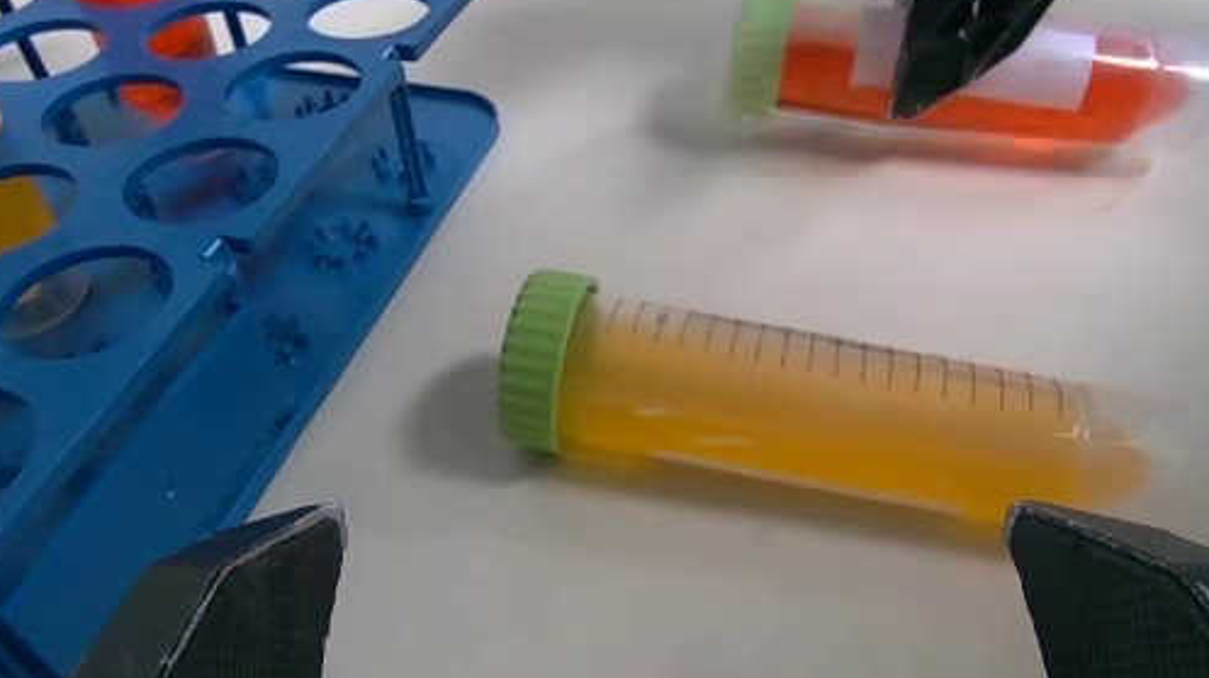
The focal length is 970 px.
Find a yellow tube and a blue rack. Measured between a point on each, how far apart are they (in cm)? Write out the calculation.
Yellow tube: pixel (611, 382), depth ≈ 17.2 cm
Blue rack: pixel (64, 407), depth ≈ 13.7 cm
Difference across the image ≈ 8.0 cm
Depth difference = 17.2 − 13.7 = 3.5 cm
Distance = √(difference across the image² + depth difference²) = √(8.0² + 3.5²) = 8.7 cm
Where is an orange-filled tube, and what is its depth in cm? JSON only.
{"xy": [816, 49], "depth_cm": 23.7}
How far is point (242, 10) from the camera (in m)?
0.23
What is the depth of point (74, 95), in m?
0.20
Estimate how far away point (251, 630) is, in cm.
7.5
